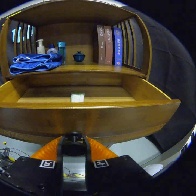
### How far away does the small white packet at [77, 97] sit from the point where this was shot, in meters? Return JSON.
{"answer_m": 0.315}

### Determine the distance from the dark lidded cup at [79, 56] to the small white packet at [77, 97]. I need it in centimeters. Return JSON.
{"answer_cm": 27.1}

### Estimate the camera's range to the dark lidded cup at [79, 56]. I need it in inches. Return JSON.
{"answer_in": 16.5}

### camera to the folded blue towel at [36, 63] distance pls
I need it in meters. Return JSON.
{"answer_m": 0.212}

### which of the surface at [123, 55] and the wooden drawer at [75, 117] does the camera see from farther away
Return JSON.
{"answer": "surface at [123, 55]"}

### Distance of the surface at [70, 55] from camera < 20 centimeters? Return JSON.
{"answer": false}

